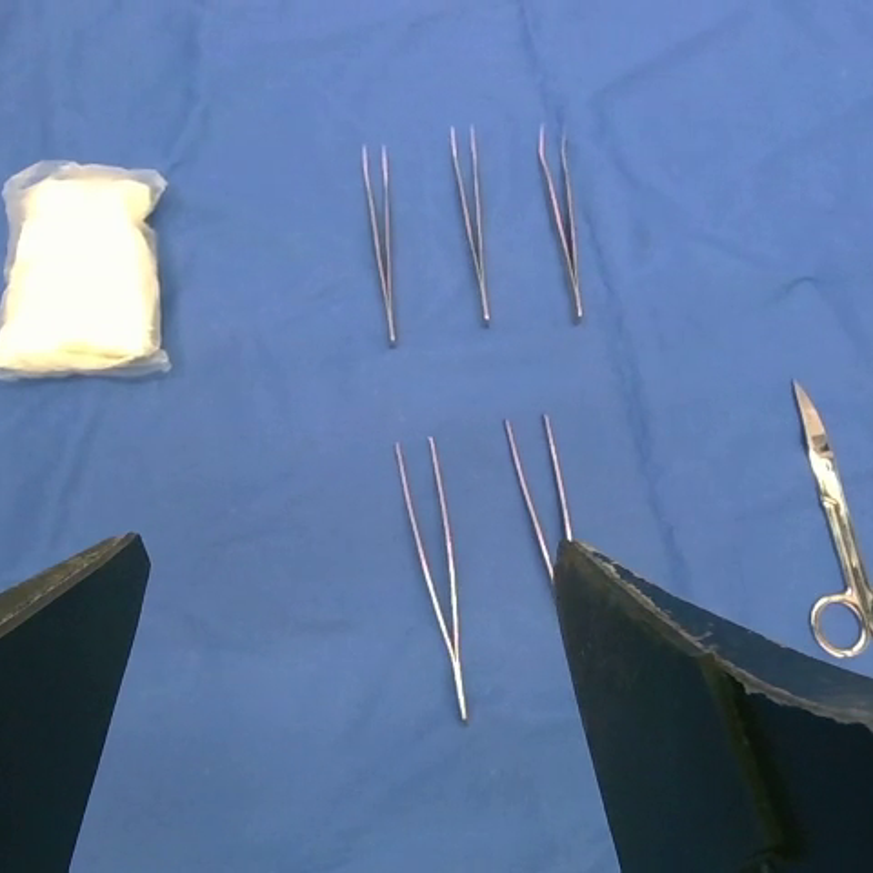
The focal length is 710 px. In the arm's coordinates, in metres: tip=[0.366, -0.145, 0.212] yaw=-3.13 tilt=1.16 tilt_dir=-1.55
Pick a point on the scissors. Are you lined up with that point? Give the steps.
Scissors: pixel (857, 599)
Where the gripper would land, going straight down: (376, 625)
Gap right in the image ≈ 0.227 m
Gap up in the image ≈ 0.010 m
Image right, in the arm's axes = (cos(yaw), sin(yaw)) = (cos(-3.13), sin(-3.13)) = (-1.000, -0.012)
Image up, in the arm's axes = (-sin(yaw), cos(yaw)) = (0.012, -1.000)
Move = gap right · image right + gap up · image up = 0.227 · (-1.000, -0.012) + 0.010 · (0.012, -1.000) = (-0.227, -0.013) m
Goal = tip + move = (0.366, -0.145) + (-0.227, -0.013) = (0.139, -0.158) m
Distance to move = √((-0.227)² + (-0.013)²) = 0.227 m
Lined up (within 0.02 m)? 0.227 ≥ 0.02, so no
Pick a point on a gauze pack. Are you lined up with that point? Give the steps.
Gauze pack: pixel (80, 295)
Where the gripper would land, going straight down: (376, 625)
Gap right in the image ≈ -0.147 m
Gap up in the image ≈ 0.158 m
Image right, in the arm's axes = (cos(yaw), sin(yaw)) = (cos(-3.13), sin(-3.13)) = (-1.000, -0.012)
Image up, in the arm's axes = (-sin(yaw), cos(yaw)) = (0.012, -1.000)
Move = gap right · image right + gap up · image up = -0.147 · (-1.000, -0.012) + 0.158 · (0.012, -1.000) = (0.149, -0.156) m
Goal = tip + move = (0.366, -0.145) + (0.149, -0.156) = (0.515, -0.301) m
Distance to move = √(0.149² + (-0.156)²) = 0.216 m
Lined up (within 0.02 m)? 0.216 ≥ 0.02, so no
